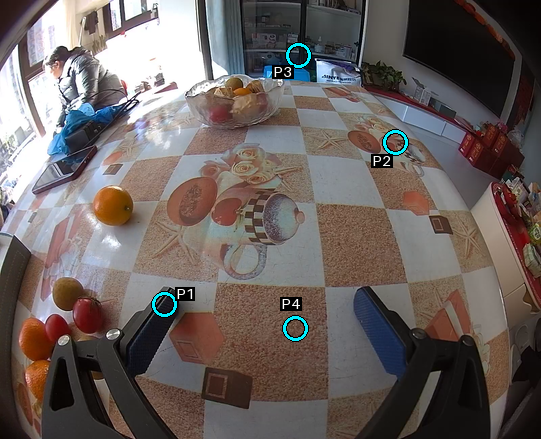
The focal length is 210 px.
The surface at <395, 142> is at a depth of twenty-one centimetres.
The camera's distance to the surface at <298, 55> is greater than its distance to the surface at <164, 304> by one hundred seven centimetres.
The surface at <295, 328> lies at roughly ten centimetres from the camera.
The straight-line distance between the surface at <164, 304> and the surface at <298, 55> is one hundred seventy-eight centimetres.
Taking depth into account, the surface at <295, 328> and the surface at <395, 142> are twenty-five centimetres apart.
